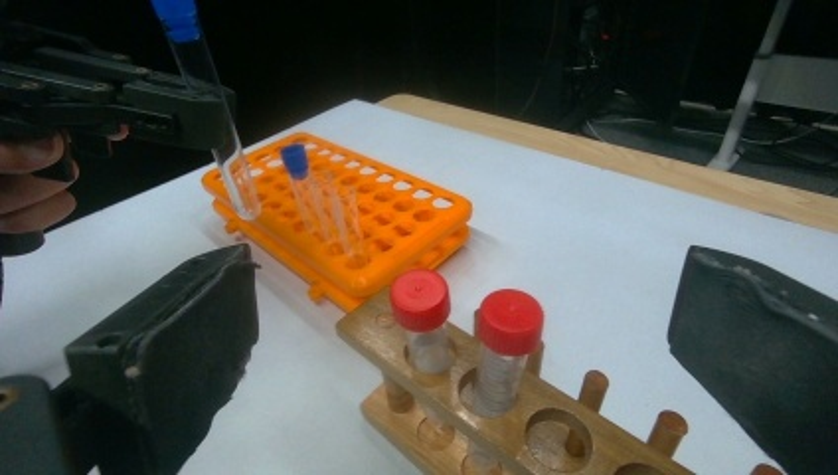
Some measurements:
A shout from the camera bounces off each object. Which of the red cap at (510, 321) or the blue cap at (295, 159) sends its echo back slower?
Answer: the blue cap
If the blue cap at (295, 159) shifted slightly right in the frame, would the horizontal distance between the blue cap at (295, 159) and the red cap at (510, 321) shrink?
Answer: yes
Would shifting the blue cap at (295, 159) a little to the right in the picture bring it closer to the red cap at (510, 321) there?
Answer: yes
